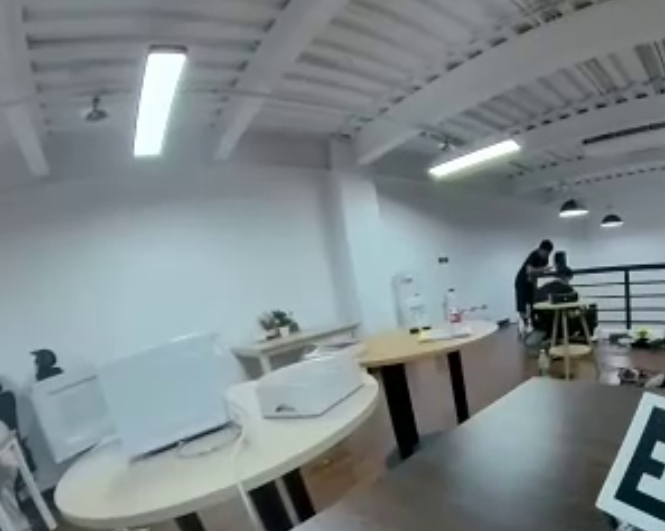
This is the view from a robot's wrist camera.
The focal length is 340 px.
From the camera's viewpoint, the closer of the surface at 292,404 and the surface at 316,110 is the surface at 292,404.
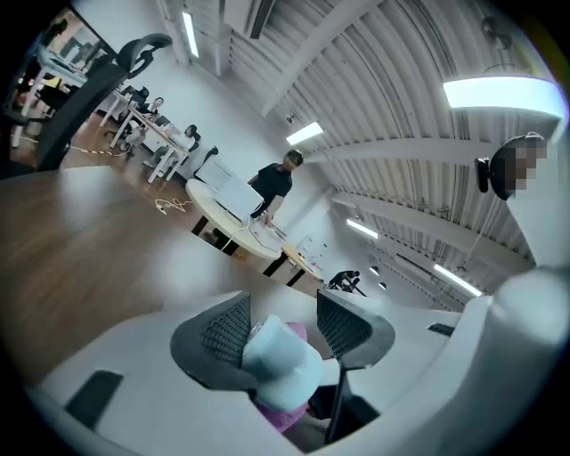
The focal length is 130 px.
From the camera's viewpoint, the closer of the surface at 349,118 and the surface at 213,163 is the surface at 213,163.
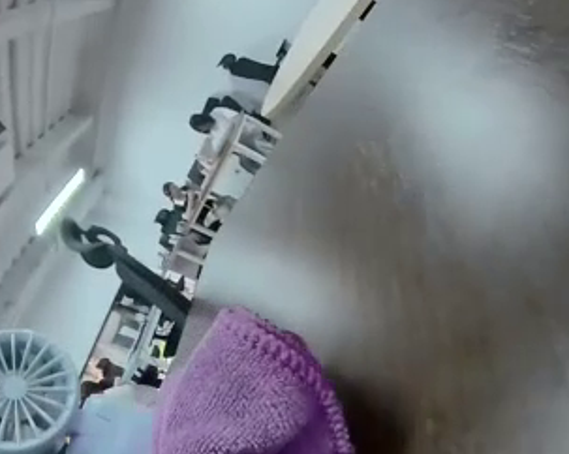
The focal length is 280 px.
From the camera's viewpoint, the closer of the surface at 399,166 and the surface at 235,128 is the surface at 399,166.
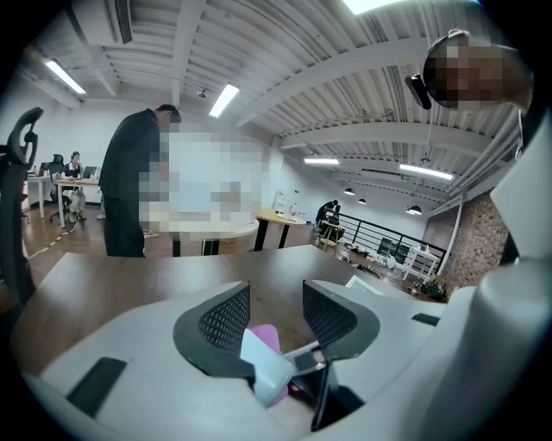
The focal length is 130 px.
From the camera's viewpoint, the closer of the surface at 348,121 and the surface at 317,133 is the surface at 348,121.
